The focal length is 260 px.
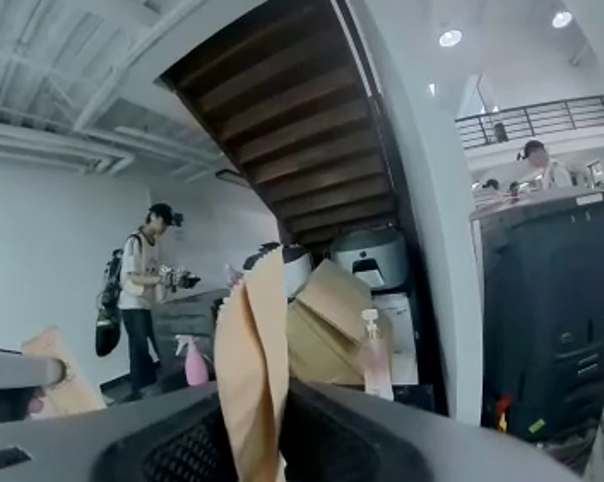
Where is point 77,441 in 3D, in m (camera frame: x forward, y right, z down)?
(0.040, -0.055, 0.051)

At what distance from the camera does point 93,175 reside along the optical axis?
2166 millimetres

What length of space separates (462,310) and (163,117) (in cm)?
274.3

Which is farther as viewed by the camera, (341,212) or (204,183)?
(204,183)

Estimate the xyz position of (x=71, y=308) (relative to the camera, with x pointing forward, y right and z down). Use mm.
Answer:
(1763, -2072, 611)

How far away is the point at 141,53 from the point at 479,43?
220.6 cm

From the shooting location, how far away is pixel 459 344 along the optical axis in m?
0.836

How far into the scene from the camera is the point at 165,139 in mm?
2270

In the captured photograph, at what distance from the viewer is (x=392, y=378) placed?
0.949 meters

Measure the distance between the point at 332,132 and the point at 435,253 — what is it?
52.10 inches

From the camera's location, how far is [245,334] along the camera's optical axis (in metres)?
0.084

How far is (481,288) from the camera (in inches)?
41.21

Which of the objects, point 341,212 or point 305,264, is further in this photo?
point 341,212

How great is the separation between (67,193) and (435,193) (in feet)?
9.587

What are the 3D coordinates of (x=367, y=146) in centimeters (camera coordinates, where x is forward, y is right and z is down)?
(212.8, 56.0, -80.4)

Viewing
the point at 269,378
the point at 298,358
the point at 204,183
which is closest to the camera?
the point at 269,378

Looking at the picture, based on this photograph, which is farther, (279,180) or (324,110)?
(279,180)

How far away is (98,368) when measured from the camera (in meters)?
1.841

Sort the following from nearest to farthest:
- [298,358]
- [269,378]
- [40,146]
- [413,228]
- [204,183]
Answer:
[269,378], [298,358], [40,146], [413,228], [204,183]

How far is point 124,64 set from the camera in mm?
1267

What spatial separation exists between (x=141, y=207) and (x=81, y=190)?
0.720 m

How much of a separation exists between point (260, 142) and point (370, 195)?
3.937 feet

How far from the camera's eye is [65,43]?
105.8cm
